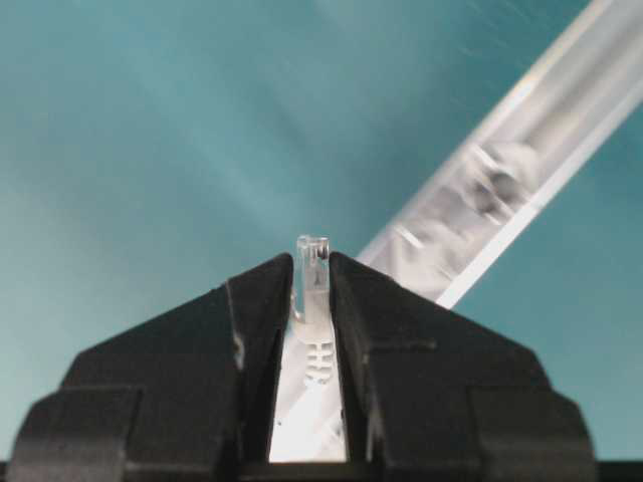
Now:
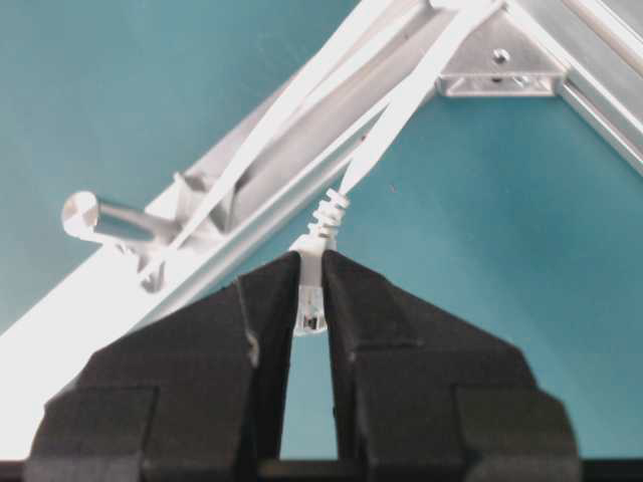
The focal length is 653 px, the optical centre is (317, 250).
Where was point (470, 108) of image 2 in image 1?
out of view
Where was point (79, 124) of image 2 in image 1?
[276, 122]
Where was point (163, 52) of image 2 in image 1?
[365, 33]
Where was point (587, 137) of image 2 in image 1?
out of view
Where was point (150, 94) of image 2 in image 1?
[358, 80]
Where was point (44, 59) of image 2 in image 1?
[216, 54]
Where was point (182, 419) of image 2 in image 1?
on the gripper
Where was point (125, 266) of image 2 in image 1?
[417, 268]
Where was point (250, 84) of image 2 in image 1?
[476, 58]
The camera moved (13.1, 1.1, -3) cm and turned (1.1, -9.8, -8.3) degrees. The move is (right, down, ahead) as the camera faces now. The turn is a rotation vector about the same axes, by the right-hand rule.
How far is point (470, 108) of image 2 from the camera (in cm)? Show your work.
Same point in image 1: out of view, so can't triangulate
Estimated depth ≈ 23.0 cm
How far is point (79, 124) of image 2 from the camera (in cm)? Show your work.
Same point in image 1: (276, 122)
Lens distortion: small
With the camera's turn undone = (276, 122) rotated by (-1.1, 9.8, 8.3) degrees = (406, 138)
Parallax in x = 406 - 79 = 327 px
Pixels from centre = 406 - 317 = 89 px
Depth = (focal length × move right - pixels from centre × move ahead) / parallax = (653 × 13.1 - 89 × (-3)) / 327 = (8554.3 - (-267)) / 327 = 8821.3 / 327 = 27.0 cm
